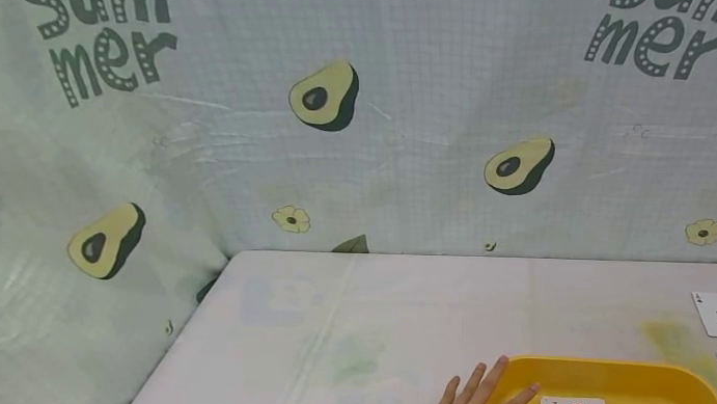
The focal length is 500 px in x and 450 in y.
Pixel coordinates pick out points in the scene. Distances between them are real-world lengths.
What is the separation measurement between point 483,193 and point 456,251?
0.415 ft

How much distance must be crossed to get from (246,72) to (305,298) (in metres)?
0.33

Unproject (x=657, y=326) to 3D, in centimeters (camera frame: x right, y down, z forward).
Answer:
(38.4, 17.7, 56.9)

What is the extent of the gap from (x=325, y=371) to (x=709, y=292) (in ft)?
1.76

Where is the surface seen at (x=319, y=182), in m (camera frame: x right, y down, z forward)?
(-0.051, -0.029, 0.742)

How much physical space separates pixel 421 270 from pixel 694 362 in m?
0.40

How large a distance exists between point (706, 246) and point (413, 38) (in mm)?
527

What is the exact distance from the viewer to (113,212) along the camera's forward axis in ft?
1.97

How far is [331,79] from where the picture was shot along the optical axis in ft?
2.11

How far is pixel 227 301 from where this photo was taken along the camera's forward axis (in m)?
0.74

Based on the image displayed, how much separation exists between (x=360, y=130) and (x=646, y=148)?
1.224 ft

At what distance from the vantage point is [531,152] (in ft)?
2.07

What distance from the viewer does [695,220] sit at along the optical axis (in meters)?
0.63

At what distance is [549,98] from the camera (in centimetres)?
58.2

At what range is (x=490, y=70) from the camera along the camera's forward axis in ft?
1.87

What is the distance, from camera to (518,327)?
0.62 metres

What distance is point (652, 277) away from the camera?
64.8 cm

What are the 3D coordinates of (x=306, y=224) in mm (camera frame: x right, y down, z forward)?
(-75, 38, 790)
